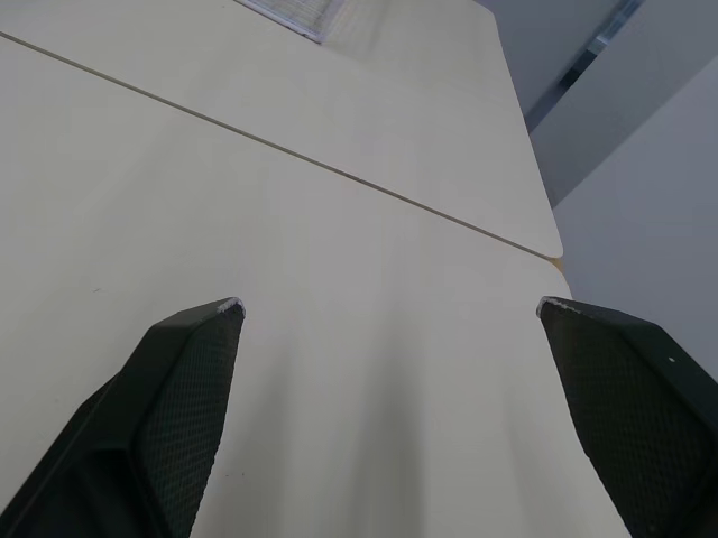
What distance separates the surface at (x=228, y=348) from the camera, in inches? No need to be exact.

Approx. 4 in

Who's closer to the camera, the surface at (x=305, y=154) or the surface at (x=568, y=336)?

The surface at (x=568, y=336)

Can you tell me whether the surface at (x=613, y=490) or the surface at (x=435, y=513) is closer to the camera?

The surface at (x=613, y=490)

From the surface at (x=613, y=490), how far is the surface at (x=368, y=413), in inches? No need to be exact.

Approx. 4 in

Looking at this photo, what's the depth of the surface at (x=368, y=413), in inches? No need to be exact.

Approx. 7 in

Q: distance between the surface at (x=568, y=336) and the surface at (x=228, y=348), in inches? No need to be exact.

Approx. 3 in

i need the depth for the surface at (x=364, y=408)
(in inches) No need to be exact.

Approx. 7 in

